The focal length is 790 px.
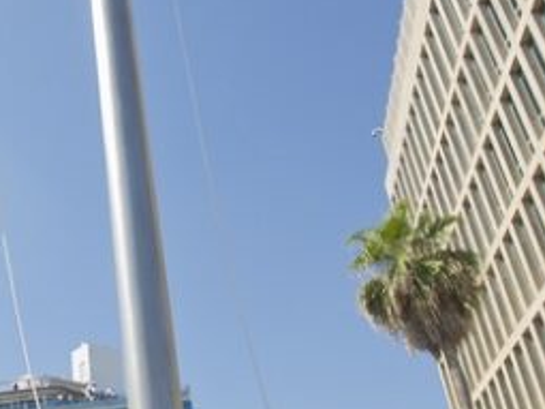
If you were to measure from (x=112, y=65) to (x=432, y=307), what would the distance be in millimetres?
21264

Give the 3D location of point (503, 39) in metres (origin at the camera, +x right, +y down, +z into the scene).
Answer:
(8.09, -5.85, 30.00)

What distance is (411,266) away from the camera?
24.0m

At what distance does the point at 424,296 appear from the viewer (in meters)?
23.6

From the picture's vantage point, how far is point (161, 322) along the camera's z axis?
265cm

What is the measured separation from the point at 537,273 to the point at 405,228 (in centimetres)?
772

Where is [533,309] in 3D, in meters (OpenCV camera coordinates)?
(9.44, 3.92, 30.55)

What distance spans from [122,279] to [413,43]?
121 ft

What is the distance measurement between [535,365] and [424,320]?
10.5 m

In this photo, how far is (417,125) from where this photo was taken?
131 ft

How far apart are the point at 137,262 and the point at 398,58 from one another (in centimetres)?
3966

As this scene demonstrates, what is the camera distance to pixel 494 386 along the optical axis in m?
36.4

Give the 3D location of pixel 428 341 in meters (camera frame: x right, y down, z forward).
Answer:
(4.45, 4.03, 23.73)

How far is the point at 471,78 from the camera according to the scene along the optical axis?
3307 centimetres

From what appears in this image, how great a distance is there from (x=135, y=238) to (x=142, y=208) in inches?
5.0

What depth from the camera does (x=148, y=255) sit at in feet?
9.07

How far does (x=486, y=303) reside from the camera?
117 ft

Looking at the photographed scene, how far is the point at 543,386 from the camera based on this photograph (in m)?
31.4
